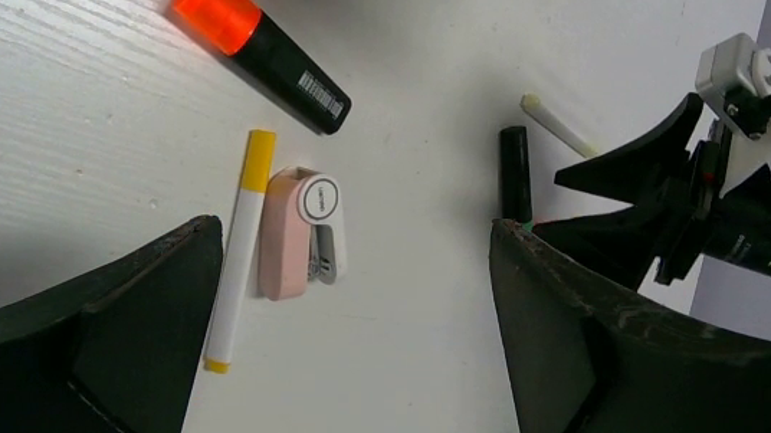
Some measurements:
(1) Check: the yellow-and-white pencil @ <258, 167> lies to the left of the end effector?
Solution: Yes
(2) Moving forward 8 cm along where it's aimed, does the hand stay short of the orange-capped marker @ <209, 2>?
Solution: Yes
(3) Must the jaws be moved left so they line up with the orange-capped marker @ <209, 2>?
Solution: Yes
